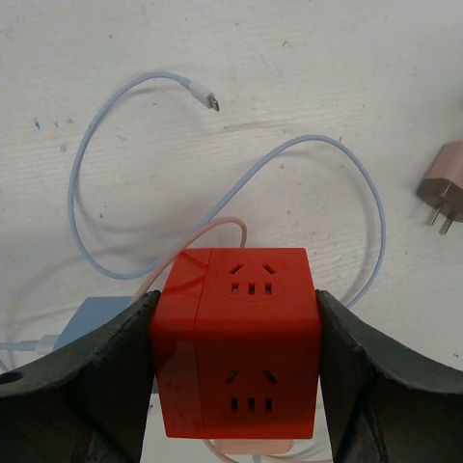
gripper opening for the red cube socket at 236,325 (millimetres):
56
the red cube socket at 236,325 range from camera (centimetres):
12.4
